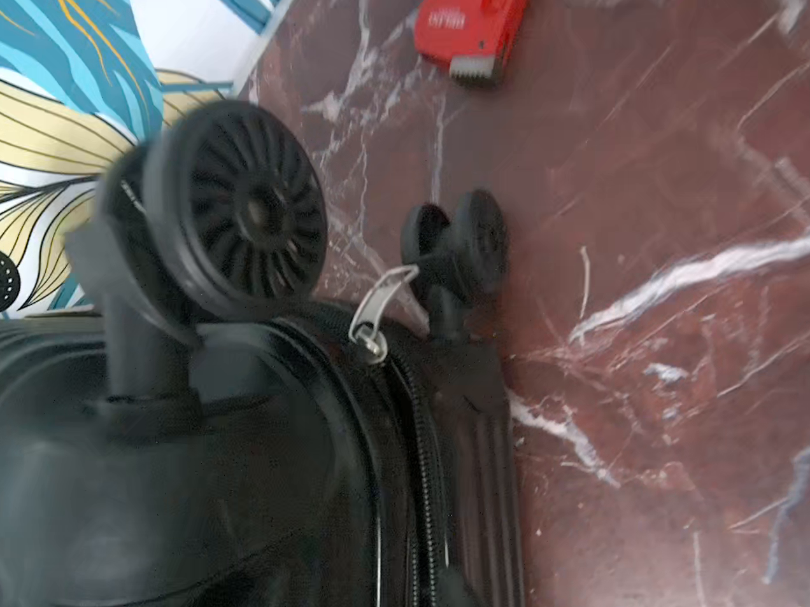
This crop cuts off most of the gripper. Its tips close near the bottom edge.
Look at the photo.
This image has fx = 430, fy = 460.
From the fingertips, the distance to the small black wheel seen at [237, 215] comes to 87 millimetres.
